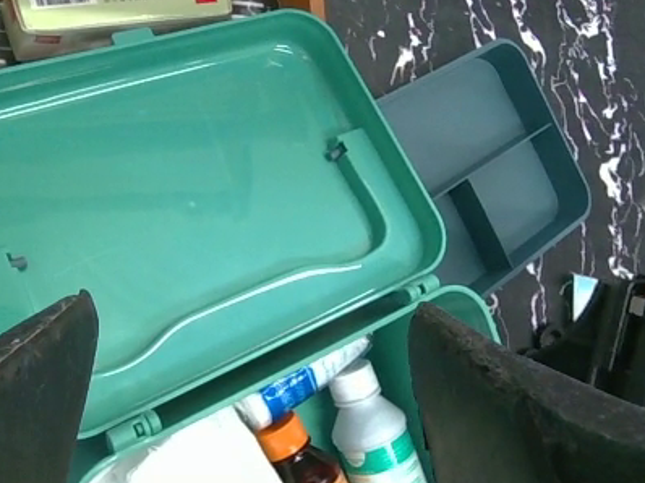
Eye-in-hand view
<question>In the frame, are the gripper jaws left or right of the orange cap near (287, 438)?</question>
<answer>left</answer>
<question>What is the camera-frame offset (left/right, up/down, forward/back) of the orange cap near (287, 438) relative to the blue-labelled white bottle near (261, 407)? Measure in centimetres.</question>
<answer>right: 1.4 centimetres / down: 1.8 centimetres / forward: 0.3 centimetres</answer>
